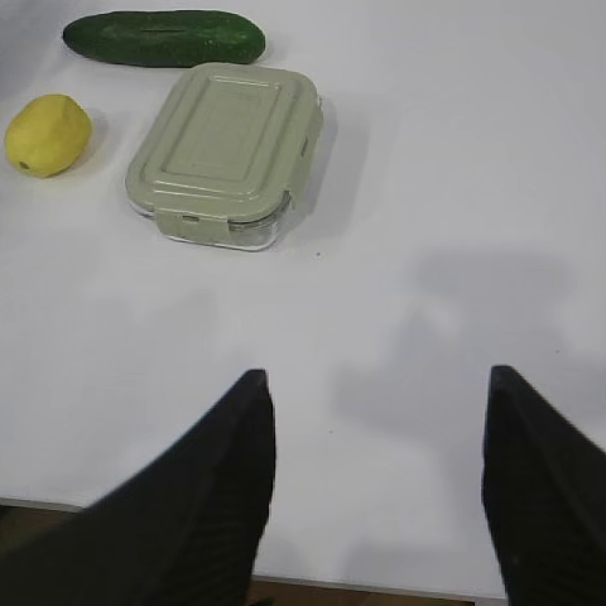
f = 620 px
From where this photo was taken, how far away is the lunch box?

roughly 0.401 meters

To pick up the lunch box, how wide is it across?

roughly 0.108 meters

